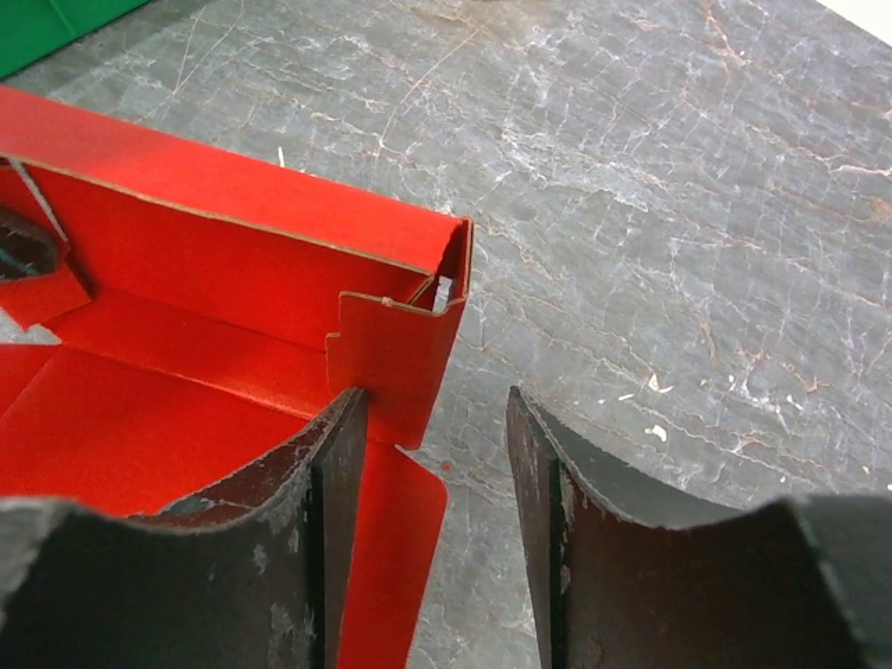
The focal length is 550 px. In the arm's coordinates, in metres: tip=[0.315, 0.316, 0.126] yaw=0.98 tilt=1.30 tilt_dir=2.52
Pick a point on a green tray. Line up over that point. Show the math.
Green tray: pixel (35, 27)
Spot straight below the gripper: (431, 414)
Error right in the picture ≈ -0.214 m
Error up in the picture ≈ 0.238 m
Picture right, in the arm's axes = (cos(yaw), sin(yaw)) = (cos(0.98), sin(0.98)) = (0.557, 0.830)
Picture up, in the arm's axes = (-sin(yaw), cos(yaw)) = (-0.830, 0.557)
Move = error right × picture right + error up × picture up = -0.214 × (0.557, 0.830) + 0.238 × (-0.830, 0.557) = (-0.317, -0.045) m
New position = tip + move = (0.315, 0.316) + (-0.317, -0.045) = (-0.002, 0.271) m
Distance to move = √((-0.317)² + (-0.045)²) = 0.320 m
Lined up before the move (within 0.02 m)? 0.320 ≥ 0.02, so no
